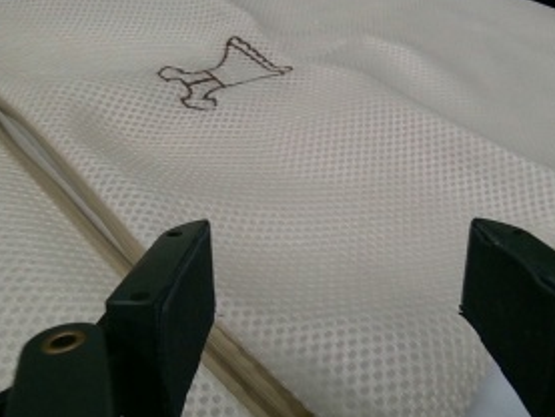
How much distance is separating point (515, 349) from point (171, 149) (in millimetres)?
187

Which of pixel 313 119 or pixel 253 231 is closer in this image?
pixel 253 231

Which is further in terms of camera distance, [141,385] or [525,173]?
[525,173]

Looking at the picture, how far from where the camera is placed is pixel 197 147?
230 millimetres

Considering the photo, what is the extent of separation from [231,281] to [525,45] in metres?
0.321

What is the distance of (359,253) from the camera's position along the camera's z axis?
0.193 meters

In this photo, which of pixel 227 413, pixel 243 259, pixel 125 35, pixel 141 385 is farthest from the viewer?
pixel 125 35

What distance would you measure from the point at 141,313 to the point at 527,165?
0.229 m

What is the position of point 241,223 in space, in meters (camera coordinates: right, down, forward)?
(-0.016, 0.007, 0.198)

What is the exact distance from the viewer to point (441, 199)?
219 mm

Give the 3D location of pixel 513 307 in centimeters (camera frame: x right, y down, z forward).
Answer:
(4.5, 1.9, 7.9)

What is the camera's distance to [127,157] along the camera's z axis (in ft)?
0.714

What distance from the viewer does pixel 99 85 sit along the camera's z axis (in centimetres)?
24.9

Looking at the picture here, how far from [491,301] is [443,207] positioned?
13.6 centimetres

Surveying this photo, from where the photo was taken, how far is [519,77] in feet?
1.021

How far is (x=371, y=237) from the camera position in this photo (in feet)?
0.655

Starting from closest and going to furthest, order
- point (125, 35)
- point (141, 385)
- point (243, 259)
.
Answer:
1. point (141, 385)
2. point (243, 259)
3. point (125, 35)

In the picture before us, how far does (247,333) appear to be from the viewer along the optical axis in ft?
0.518

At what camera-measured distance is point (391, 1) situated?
1.236ft

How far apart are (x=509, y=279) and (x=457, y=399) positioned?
0.089m

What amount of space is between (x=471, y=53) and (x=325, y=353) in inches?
11.02

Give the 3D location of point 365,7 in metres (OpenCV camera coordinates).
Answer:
(0.074, -0.169, 0.364)

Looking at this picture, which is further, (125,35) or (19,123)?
(125,35)
